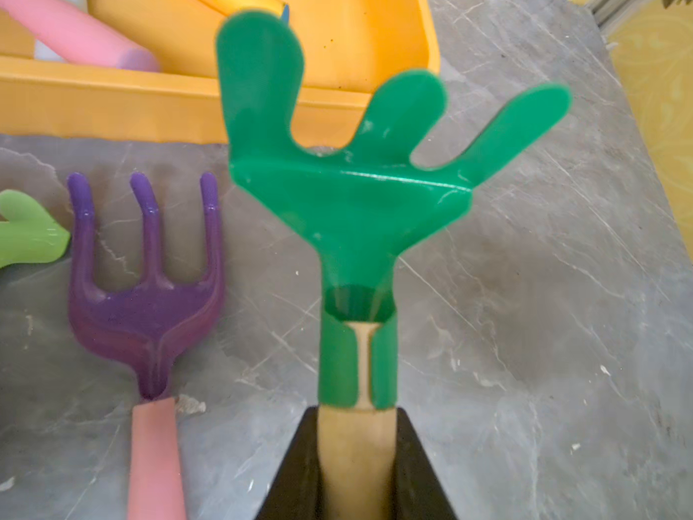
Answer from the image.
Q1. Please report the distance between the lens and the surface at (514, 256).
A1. around 10.9 in

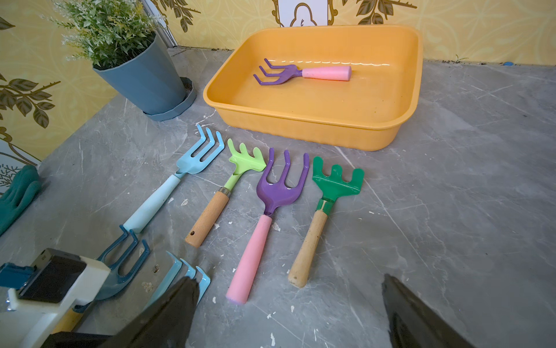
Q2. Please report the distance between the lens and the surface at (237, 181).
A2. around 13.3 in

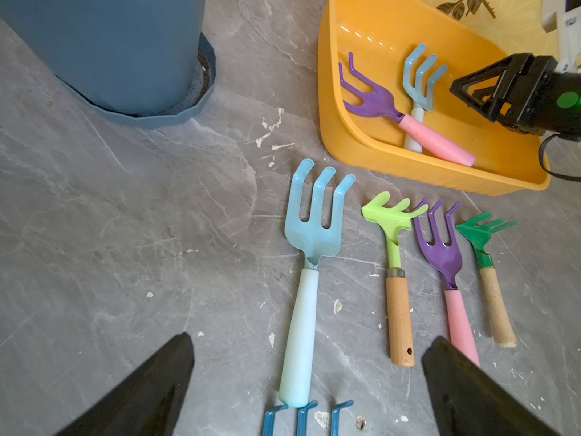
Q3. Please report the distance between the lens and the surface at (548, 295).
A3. around 14.3 in

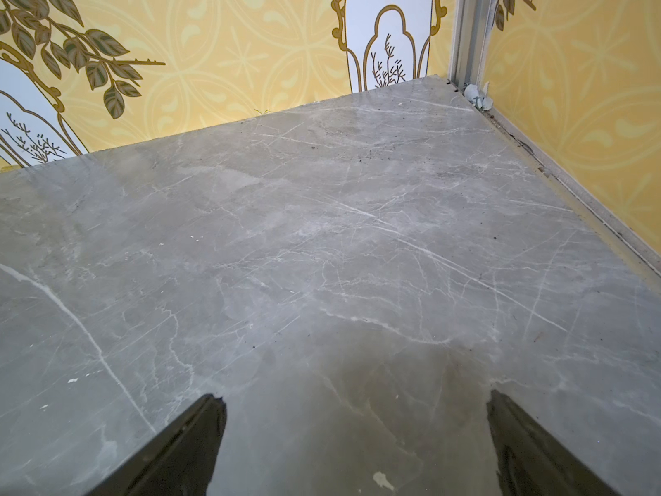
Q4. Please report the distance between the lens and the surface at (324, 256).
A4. around 9.0 in

